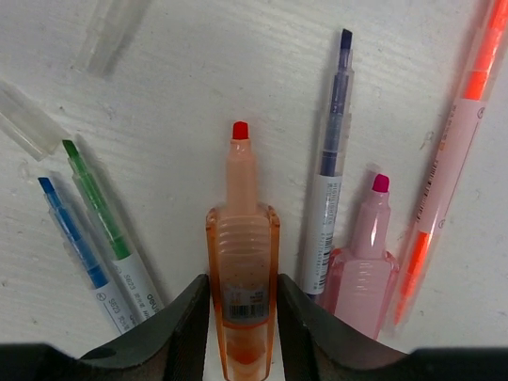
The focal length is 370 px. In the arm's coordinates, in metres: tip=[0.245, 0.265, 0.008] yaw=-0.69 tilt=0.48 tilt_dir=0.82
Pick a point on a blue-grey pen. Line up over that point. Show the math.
Blue-grey pen: pixel (334, 138)
Where the gripper would land: (242, 276)
Gap right in the image ~ 0.032 m
Gap up in the image ~ 0.055 m
Image right, in the arm's axes = (cos(yaw), sin(yaw)) = (cos(-0.69), sin(-0.69)) = (0.771, -0.637)
Image up, in the arm's axes = (-sin(yaw), cos(yaw)) = (0.637, 0.771)
Move = gap right * image right + gap up * image up = 0.032 * (0.771, -0.637) + 0.055 * (0.637, 0.771) = (0.060, 0.022) m
Goal = tip + move = (0.245, 0.265) + (0.060, 0.022) = (0.305, 0.287) m
Length of the move = sqrt(0.060**2 + 0.022**2) = 0.064 m
Lined up before moving (within 0.02 m)? 0.064 >= 0.02, so no
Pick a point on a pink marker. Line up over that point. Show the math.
Pink marker: pixel (363, 270)
Where the gripper would land: (242, 276)
Gap right in the image ~ 0.047 m
Gap up in the image ~ 0.006 m
Image right, in the arm's axes = (cos(yaw), sin(yaw)) = (cos(-0.69), sin(-0.69)) = (0.771, -0.637)
Image up, in the arm's axes = (-sin(yaw), cos(yaw)) = (0.637, 0.771)
Move = gap right * image right + gap up * image up = 0.047 * (0.771, -0.637) + 0.006 * (0.637, 0.771) = (0.040, -0.025) m
Goal = tip + move = (0.245, 0.265) + (0.040, -0.025) = (0.285, 0.240) m
Length of the move = sqrt(0.040**2 + (-0.025)**2) = 0.047 m
Lined up before moving (within 0.02 m)? 0.047 >= 0.02, so no
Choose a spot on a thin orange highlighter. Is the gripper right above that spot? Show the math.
Thin orange highlighter: pixel (493, 38)
Where the gripper would land: (242, 276)
Gap right in the image ~ 0.078 m
Gap up in the image ~ 0.086 m
Image right, in the arm's axes = (cos(yaw), sin(yaw)) = (cos(-0.69), sin(-0.69)) = (0.771, -0.637)
Image up, in the arm's axes = (-sin(yaw), cos(yaw)) = (0.637, 0.771)
Move = gap right * image right + gap up * image up = 0.078 * (0.771, -0.637) + 0.086 * (0.637, 0.771) = (0.115, 0.017) m
Goal = tip + move = (0.245, 0.265) + (0.115, 0.017) = (0.360, 0.282) m
Length of the move = sqrt(0.115**2 + 0.017**2) = 0.116 m
Lined up (within 0.02 m)? 0.116 >= 0.02, so no
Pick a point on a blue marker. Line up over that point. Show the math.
Blue marker: pixel (105, 292)
Where the gripper would land: (242, 276)
Gap right in the image ~ -0.054 m
Gap up in the image ~ -0.003 m
Image right, in the arm's axes = (cos(yaw), sin(yaw)) = (cos(-0.69), sin(-0.69)) = (0.771, -0.637)
Image up, in the arm's axes = (-sin(yaw), cos(yaw)) = (0.637, 0.771)
Move = gap right * image right + gap up * image up = -0.054 * (0.771, -0.637) + (-0.003) * (0.637, 0.771) = (-0.044, 0.032) m
Goal = tip + move = (0.245, 0.265) + (-0.044, 0.032) = (0.201, 0.297) m
Length of the move = sqrt((-0.044)**2 + 0.032**2) = 0.054 m
Lined up before moving (within 0.02 m)? 0.054 >= 0.02, so no
